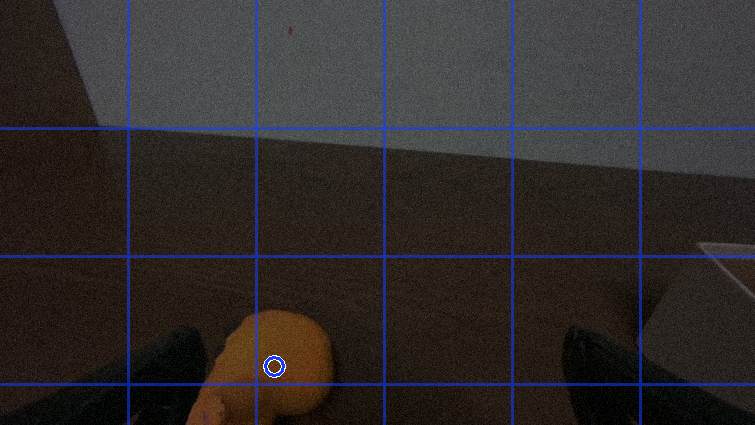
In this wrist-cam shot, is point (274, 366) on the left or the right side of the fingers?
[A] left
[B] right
A

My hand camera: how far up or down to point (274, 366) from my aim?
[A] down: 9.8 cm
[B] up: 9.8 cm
A

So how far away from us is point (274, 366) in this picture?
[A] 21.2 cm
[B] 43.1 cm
A

